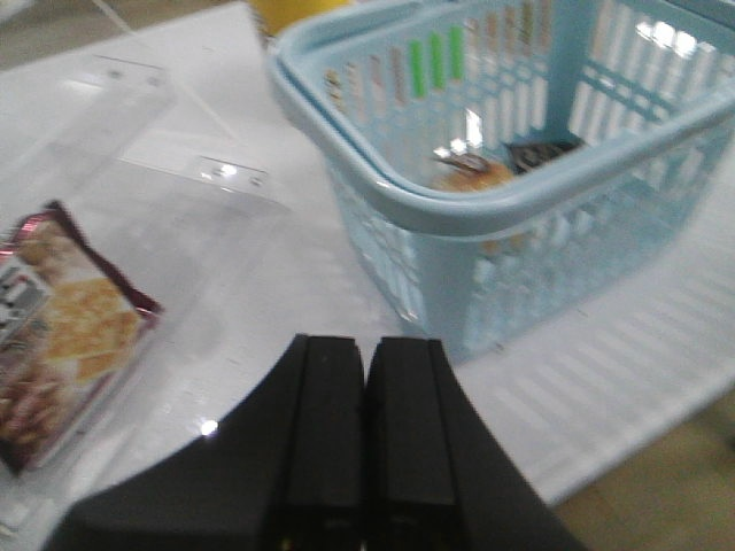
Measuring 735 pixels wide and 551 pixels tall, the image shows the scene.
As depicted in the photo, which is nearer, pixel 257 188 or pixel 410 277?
pixel 410 277

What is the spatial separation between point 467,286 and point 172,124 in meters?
0.47

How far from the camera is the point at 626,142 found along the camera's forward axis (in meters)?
0.30

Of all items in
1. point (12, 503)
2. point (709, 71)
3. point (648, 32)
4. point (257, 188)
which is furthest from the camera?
point (257, 188)

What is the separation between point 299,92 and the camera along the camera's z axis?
353 mm

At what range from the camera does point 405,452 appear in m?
0.08

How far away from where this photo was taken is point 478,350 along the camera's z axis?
423 mm

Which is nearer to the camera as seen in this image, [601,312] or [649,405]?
[649,405]

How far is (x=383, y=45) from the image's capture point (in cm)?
43.1

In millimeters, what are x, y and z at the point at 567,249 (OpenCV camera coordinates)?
(133, 0, 376)

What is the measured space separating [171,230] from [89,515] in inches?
20.29

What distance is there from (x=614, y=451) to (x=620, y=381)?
2.12 inches

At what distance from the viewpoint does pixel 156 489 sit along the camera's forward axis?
0.07 metres

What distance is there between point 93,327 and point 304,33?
25.6cm

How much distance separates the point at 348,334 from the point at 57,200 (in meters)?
0.23

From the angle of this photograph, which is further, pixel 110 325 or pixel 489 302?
pixel 110 325

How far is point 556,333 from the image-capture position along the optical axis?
0.44m

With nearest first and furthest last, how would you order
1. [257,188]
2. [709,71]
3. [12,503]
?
[12,503] → [709,71] → [257,188]

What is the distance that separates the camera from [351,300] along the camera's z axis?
473 millimetres

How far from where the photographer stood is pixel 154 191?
23.22 inches

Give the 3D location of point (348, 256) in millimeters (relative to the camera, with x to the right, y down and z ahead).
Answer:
(-18, 6, 506)

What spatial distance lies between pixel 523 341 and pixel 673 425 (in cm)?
11.1

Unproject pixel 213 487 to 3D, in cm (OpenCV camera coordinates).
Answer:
(-1.8, 2.8, 6.7)
